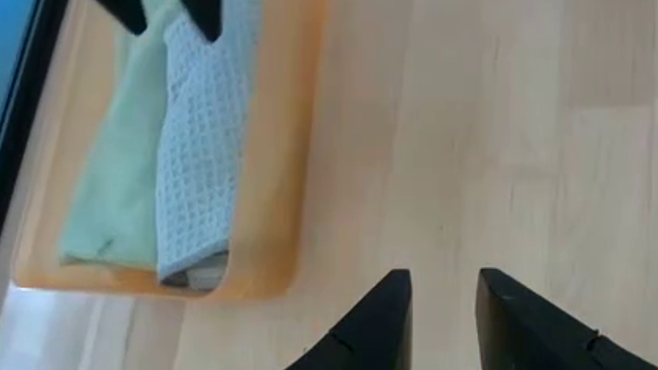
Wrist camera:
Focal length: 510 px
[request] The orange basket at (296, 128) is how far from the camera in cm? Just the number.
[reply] 33.2
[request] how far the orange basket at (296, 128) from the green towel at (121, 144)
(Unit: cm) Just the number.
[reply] 12.8
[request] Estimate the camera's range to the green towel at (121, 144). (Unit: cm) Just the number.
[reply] 37.2
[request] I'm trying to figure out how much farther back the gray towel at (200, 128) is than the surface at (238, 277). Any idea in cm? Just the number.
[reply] 5.7
